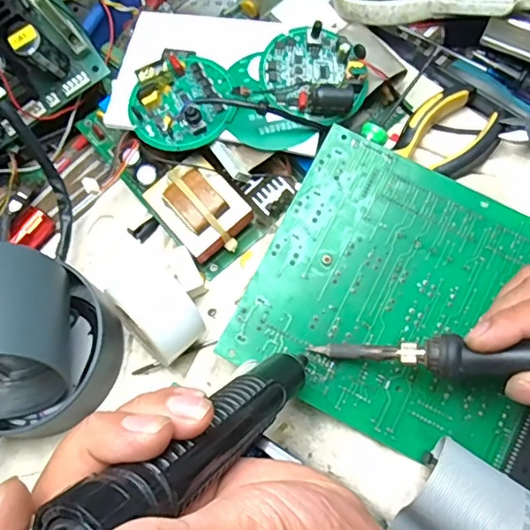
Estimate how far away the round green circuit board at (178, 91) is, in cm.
35.2
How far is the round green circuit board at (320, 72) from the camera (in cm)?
35.4
